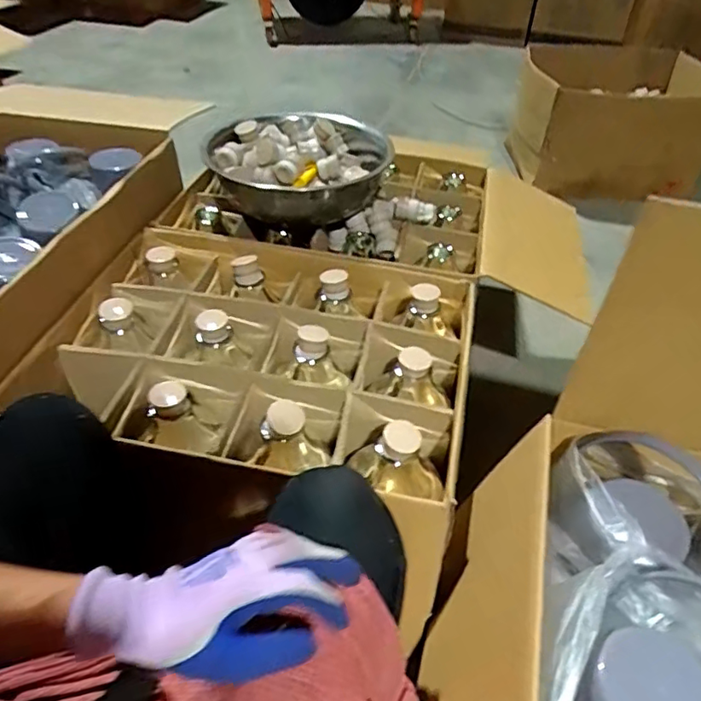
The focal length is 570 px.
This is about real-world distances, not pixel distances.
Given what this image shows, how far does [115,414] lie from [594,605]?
0.566 m

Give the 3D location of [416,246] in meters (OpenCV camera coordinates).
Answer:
(0.117, -0.186, 1.021)

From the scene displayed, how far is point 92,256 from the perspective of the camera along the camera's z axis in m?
0.835

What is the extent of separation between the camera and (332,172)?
3.241 feet

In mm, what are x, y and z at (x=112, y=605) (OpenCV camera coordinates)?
(-146, 157, 354)

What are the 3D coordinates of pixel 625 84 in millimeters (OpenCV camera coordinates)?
(944, -912, 1972)

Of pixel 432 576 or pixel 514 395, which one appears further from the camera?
pixel 514 395

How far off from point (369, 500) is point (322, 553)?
0.099 meters

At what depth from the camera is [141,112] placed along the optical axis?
1031 mm

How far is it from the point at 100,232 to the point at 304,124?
42.1cm

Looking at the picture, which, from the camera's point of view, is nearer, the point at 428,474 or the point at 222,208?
the point at 428,474

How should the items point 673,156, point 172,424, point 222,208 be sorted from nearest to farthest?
1. point 172,424
2. point 222,208
3. point 673,156

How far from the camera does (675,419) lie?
54.4cm

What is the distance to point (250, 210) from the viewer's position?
91.4 cm

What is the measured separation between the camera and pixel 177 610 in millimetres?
357

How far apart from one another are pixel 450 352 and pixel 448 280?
0.135 meters

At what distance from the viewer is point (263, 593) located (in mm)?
364

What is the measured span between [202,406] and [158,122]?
60.2 cm

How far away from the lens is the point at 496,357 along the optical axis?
1.257 m

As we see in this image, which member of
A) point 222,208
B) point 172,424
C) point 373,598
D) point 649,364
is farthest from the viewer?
point 222,208

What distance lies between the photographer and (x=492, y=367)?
1237mm

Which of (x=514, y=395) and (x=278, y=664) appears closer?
(x=278, y=664)

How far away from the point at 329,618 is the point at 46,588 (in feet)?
0.592
